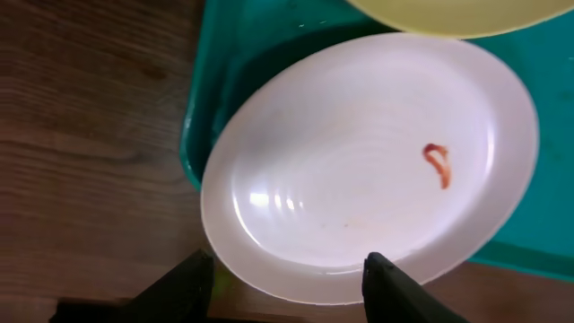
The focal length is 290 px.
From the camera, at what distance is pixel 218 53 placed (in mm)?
130

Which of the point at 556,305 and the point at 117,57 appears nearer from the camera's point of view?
the point at 117,57

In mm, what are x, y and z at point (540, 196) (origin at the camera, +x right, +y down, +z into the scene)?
(186, 25, 213)

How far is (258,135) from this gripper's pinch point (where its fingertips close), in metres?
0.075

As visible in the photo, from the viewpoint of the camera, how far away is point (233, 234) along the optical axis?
7.13 inches

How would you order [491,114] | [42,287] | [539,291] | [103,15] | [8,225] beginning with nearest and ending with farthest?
[103,15]
[491,114]
[8,225]
[42,287]
[539,291]

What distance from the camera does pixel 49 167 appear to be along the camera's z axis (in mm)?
172

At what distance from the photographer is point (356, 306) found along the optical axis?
30.6 cm

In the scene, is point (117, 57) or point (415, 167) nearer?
point (117, 57)

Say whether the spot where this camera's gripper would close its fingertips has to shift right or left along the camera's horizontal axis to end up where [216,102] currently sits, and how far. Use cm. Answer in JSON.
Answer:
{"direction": "left", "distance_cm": 3.6}

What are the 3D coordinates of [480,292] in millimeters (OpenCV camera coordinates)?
(202, 138, 304)

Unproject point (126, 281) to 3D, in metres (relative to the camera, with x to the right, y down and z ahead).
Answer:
(-0.140, 0.102, 0.249)

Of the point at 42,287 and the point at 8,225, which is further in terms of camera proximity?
the point at 42,287

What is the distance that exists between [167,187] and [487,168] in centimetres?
19.8

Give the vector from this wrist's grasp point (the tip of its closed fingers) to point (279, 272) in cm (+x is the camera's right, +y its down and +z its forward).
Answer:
(-0.6, 4.5, 11.4)

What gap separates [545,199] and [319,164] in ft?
0.600

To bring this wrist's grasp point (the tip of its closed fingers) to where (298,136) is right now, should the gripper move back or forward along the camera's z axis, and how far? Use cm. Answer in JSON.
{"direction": "forward", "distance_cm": 6.0}

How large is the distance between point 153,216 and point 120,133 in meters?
0.068

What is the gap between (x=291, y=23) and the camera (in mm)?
130

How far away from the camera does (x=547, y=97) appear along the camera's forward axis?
161 mm

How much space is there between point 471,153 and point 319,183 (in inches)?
3.56

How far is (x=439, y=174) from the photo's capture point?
0.178 m

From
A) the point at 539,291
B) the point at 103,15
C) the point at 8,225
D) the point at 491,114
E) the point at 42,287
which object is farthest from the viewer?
the point at 539,291

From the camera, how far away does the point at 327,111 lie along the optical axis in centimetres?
14.8

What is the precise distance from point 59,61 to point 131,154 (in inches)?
2.25

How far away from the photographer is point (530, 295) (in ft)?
1.033

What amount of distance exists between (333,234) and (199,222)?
0.096 m
